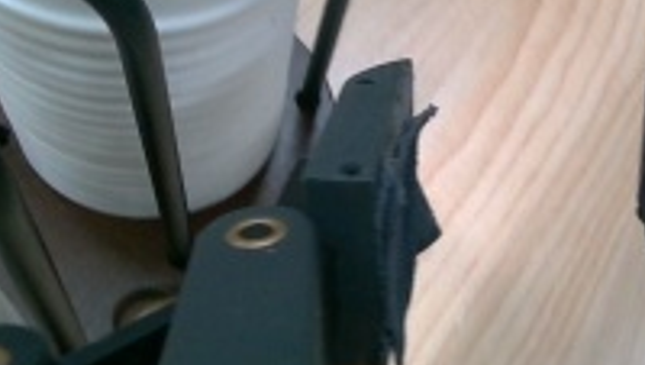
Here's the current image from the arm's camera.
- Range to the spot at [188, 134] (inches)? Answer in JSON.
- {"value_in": 7.0}
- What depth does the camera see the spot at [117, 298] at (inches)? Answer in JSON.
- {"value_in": 8.0}
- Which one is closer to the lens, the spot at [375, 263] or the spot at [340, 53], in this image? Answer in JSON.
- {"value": "spot at [375, 263]"}
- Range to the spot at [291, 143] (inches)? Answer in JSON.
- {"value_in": 9.0}
